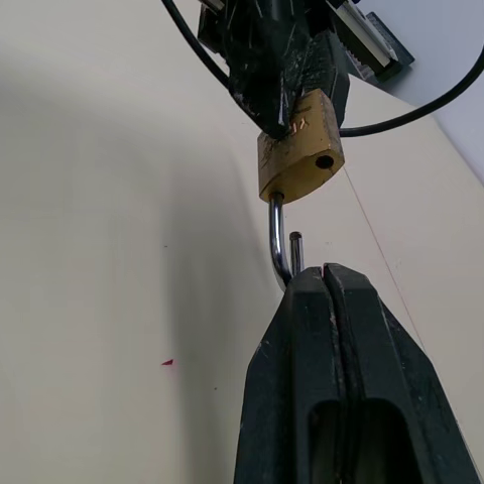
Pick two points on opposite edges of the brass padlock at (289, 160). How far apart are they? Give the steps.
Real size ≈ 3.1 cm
Opposite edges: (259, 187), (335, 121)
Size in pixels = √((335 - 259)² + (187 - 121)²) = 101 px
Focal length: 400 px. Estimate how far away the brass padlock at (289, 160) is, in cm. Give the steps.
Distance = focal length × real size / size in pixels = 400 × 3.1 / 101 = 12.3 cm
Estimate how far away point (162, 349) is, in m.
0.203
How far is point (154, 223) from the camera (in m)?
0.253
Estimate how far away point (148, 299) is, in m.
0.217
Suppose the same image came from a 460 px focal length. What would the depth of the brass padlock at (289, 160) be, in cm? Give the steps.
Distance = focal length × real size / size in pixels = 460 × 3.1 / 101 = 14.1 cm
